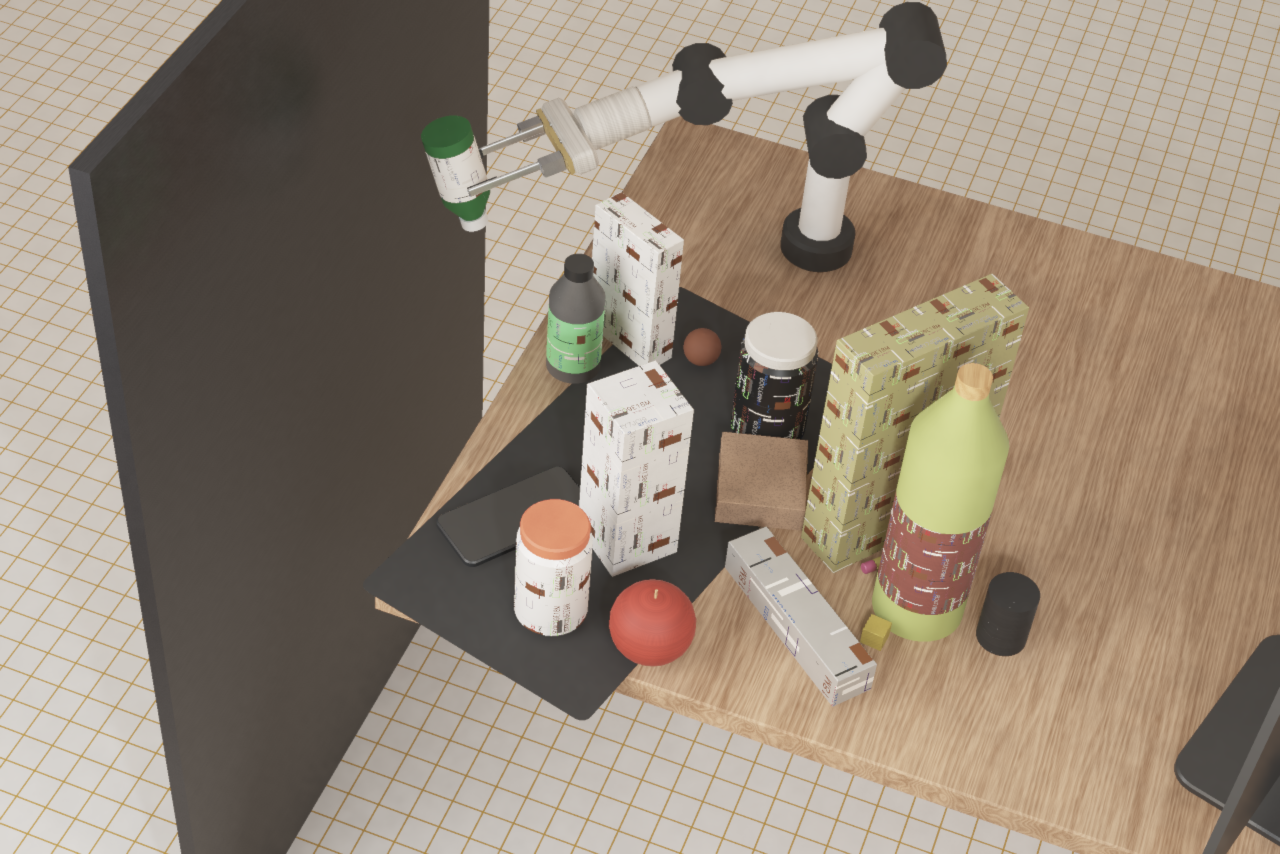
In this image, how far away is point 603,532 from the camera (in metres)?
2.026

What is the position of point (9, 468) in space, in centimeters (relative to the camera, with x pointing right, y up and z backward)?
(-96.0, -6.3, -324.9)

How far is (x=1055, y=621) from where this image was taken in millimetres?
2043

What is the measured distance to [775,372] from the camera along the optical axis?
2088mm

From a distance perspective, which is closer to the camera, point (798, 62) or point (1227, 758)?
point (1227, 758)

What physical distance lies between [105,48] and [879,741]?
2582 millimetres

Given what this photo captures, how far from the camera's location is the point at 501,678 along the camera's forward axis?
119.50 inches

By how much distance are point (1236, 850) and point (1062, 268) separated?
76.1 centimetres

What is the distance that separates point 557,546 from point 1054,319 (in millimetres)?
721

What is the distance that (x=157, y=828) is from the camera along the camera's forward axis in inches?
111.35

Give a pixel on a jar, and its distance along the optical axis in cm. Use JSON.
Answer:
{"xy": [553, 567], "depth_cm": 191.2}

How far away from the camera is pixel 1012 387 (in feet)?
7.419

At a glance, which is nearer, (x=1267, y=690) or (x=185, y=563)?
(x=1267, y=690)

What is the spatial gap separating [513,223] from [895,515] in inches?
74.23

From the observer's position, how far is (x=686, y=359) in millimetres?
2258

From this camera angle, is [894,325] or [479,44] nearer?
[894,325]

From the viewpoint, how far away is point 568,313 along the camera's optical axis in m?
2.151

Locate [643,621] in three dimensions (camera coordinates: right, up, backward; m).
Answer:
(0.003, -0.175, -1.924)
